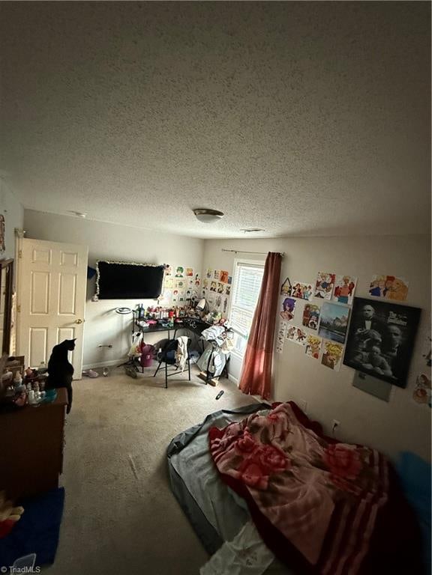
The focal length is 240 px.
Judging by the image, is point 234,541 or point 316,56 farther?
point 234,541

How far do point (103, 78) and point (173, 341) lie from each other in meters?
3.35

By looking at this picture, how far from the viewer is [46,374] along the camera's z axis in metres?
2.43

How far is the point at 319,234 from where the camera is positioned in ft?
8.72

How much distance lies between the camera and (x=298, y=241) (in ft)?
9.77

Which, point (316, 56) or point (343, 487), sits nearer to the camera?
point (316, 56)

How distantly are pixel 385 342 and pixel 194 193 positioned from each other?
2044mm

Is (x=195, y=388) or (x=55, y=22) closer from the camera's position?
(x=55, y=22)

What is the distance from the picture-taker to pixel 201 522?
1.74 m

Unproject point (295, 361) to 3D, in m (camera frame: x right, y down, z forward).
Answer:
(0.97, 0.91, 2.95)

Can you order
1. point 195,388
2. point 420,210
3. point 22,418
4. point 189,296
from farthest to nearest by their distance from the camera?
point 189,296 > point 195,388 > point 22,418 > point 420,210

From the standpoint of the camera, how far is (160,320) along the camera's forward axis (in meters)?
4.25

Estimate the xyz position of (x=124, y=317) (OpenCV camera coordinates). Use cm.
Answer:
(-155, 50, 407)

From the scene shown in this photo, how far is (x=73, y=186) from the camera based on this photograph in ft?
5.69

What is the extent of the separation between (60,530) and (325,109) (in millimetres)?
2674

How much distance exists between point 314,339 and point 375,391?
2.41 ft

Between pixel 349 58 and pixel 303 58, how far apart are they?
9 cm

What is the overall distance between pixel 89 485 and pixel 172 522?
0.75m

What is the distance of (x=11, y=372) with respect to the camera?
2.04m

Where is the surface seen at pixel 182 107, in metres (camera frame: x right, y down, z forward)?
(-0.10, -0.53, 0.72)

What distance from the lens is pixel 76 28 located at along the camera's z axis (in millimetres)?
489

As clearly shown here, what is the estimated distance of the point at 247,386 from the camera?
11.3ft

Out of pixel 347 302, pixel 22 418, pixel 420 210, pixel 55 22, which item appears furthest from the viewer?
pixel 347 302
